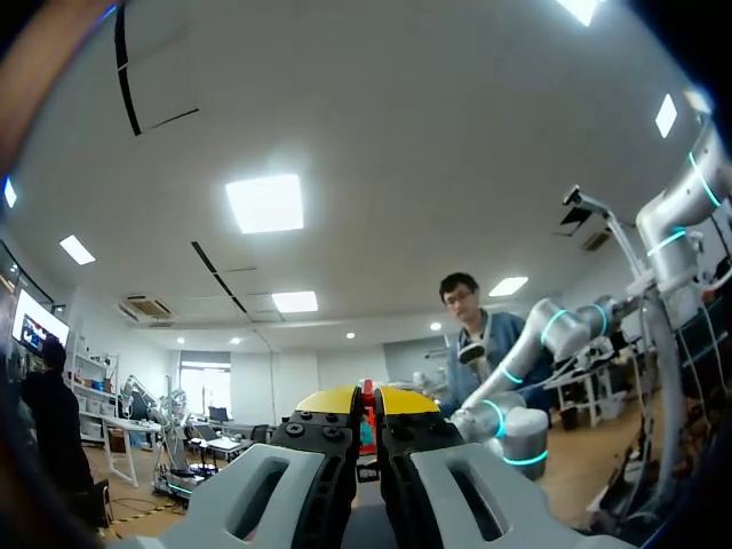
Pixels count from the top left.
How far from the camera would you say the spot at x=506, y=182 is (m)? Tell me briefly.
Roughly 1.84 m.
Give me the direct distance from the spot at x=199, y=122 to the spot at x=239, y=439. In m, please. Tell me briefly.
Roughly 2.97 m in a straight line.
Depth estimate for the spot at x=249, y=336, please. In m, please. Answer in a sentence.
The spot at x=249, y=336 sits about 4.02 m away.
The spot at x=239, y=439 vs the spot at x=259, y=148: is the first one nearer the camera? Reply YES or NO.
NO
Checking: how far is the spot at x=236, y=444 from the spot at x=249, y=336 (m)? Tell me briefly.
About 2.48 m, straight-line.
